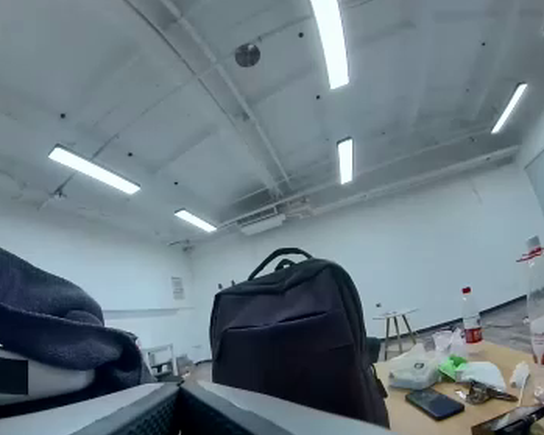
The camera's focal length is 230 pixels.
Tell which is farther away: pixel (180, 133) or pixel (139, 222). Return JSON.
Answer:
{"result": "pixel (139, 222)"}
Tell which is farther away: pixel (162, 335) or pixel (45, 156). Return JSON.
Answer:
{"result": "pixel (162, 335)"}
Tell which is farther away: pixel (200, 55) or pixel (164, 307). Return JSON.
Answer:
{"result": "pixel (164, 307)"}
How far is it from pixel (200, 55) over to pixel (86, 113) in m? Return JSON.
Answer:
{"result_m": 1.41}
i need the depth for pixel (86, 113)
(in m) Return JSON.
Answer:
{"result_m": 2.10}
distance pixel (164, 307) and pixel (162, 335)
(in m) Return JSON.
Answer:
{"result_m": 0.60}
